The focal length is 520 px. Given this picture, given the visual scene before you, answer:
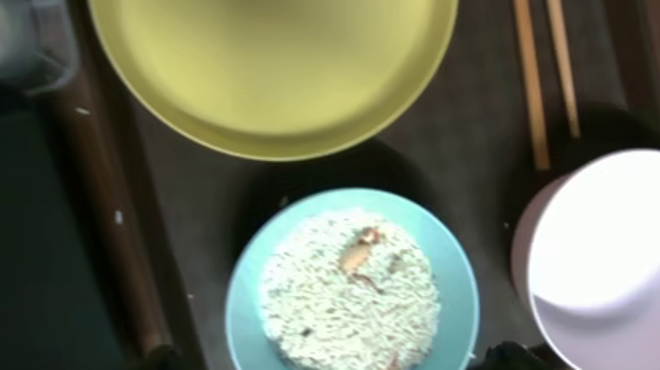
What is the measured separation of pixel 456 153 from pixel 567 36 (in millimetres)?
93

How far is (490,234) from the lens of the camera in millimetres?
297

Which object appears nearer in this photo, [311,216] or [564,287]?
[311,216]

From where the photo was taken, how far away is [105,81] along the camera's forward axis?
27.1 cm

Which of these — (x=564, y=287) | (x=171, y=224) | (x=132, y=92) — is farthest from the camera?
(x=564, y=287)

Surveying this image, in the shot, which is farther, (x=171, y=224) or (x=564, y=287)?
(x=564, y=287)

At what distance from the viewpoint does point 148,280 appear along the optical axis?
279 mm

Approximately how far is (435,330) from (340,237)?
69mm

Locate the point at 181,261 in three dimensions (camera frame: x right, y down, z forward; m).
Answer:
(-0.080, 0.041, 0.280)

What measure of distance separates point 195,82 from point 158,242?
0.285 ft

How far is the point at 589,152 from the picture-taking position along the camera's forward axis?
0.984 ft

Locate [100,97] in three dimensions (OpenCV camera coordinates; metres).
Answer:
(-0.119, -0.045, 0.271)

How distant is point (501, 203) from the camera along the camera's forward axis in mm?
296

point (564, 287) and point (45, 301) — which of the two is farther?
point (564, 287)

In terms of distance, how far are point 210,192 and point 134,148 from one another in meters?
0.045

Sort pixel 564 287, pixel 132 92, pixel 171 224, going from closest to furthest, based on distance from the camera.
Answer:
pixel 132 92, pixel 171 224, pixel 564 287

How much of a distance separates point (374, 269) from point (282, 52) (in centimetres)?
12.6

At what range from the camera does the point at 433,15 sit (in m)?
0.278

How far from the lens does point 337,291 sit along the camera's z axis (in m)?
0.277

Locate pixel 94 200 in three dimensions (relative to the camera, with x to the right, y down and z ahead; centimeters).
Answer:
(-12.4, 0.8, 27.4)

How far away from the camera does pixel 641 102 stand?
0.992 feet

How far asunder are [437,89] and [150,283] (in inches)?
7.42

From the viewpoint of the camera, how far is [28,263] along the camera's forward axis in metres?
0.271
